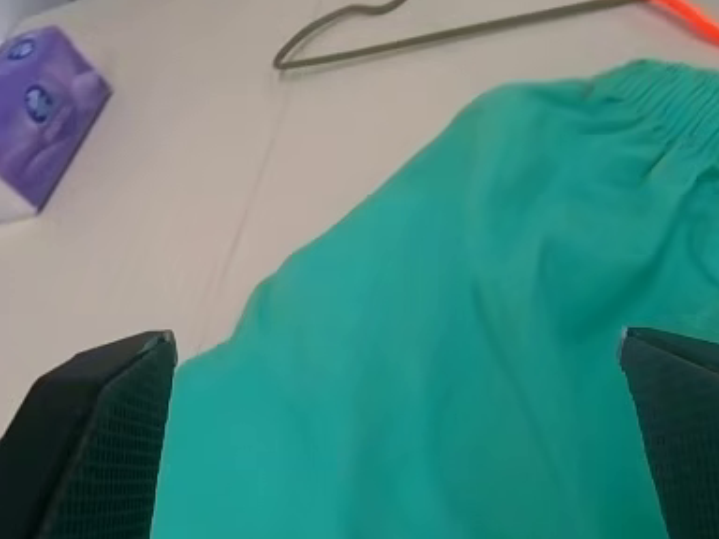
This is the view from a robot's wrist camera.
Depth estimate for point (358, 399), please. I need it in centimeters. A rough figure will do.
24
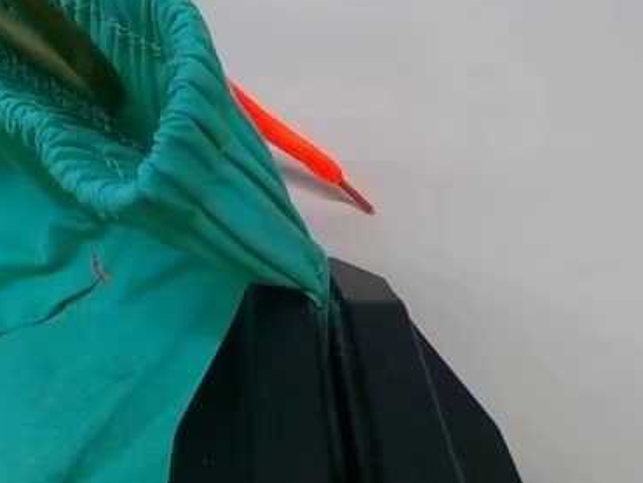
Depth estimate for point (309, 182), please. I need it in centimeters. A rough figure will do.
18
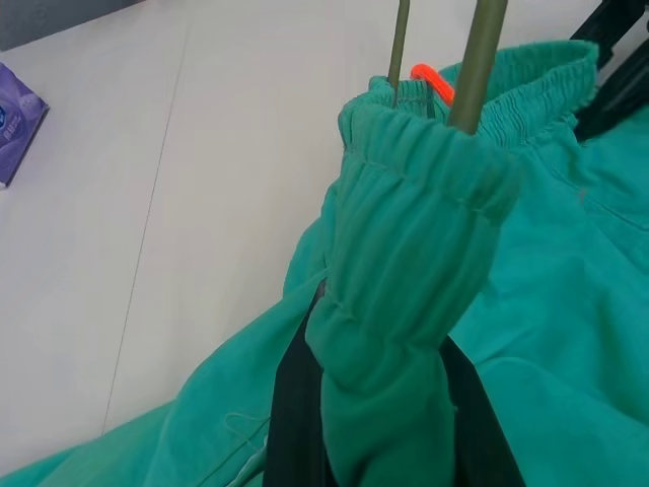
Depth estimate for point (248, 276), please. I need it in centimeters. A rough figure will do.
26
